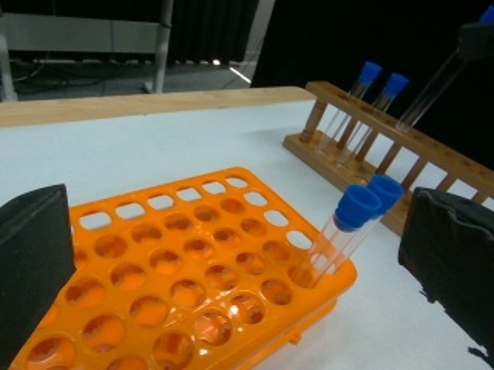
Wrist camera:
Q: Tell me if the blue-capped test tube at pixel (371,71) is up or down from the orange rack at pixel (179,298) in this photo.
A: up
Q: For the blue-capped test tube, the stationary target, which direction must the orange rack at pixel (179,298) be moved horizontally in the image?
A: right
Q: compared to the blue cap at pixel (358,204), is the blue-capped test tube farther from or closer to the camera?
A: farther
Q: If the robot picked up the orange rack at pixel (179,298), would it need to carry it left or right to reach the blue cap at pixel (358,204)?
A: right
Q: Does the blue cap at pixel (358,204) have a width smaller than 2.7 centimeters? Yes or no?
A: yes
